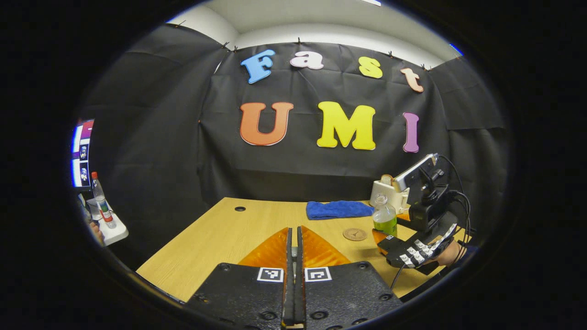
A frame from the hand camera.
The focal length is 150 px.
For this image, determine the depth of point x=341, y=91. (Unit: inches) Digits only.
28.9
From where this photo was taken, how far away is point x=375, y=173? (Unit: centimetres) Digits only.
73.5
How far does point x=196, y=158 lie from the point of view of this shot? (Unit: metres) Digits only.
0.736
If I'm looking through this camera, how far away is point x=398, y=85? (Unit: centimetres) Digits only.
67.1
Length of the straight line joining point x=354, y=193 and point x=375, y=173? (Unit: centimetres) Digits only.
18.1
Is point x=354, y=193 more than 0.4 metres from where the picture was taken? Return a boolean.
True
